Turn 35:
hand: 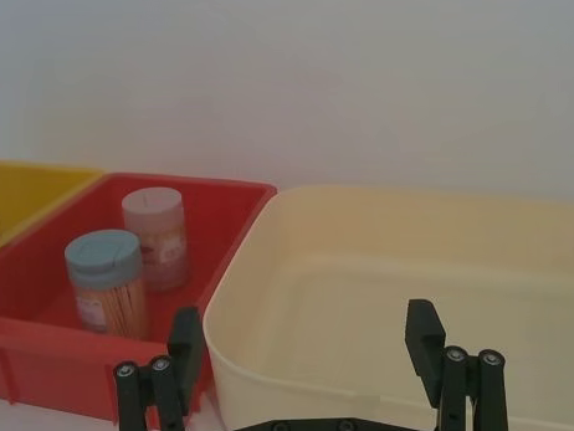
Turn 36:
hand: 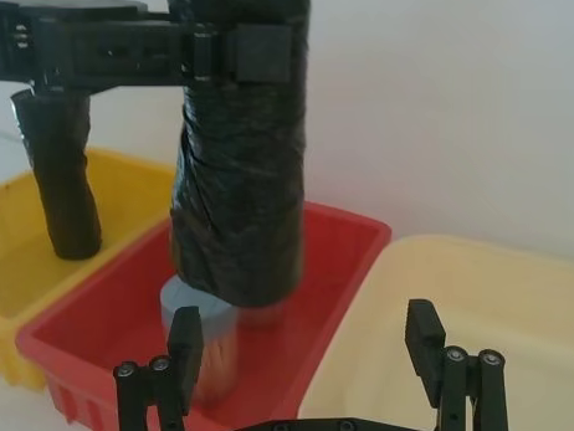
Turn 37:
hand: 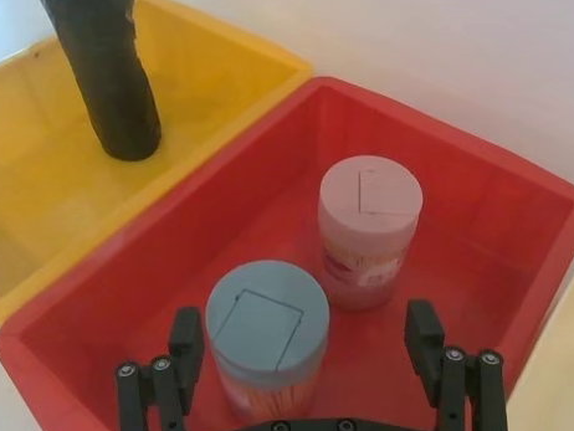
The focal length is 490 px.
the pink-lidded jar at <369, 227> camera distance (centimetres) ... 22.6
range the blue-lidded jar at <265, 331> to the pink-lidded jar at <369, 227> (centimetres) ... 7.0
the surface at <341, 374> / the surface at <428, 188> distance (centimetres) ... 12.7
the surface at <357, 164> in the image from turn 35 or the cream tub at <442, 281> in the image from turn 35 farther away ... surface at <357, 164> in the image from turn 35
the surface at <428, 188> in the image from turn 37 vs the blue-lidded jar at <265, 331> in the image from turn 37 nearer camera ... blue-lidded jar at <265, 331> in the image from turn 37
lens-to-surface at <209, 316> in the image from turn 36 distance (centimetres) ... 30.2
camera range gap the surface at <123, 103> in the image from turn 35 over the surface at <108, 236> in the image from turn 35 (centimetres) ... 20.0
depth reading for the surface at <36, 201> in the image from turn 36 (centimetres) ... 49.4
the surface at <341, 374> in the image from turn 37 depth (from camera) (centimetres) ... 26.5
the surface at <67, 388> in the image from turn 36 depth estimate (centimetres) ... 27.5
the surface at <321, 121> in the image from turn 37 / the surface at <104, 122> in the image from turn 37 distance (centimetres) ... 14.7
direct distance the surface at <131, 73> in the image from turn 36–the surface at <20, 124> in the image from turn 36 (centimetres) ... 29.8
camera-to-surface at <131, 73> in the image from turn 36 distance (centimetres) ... 15.4
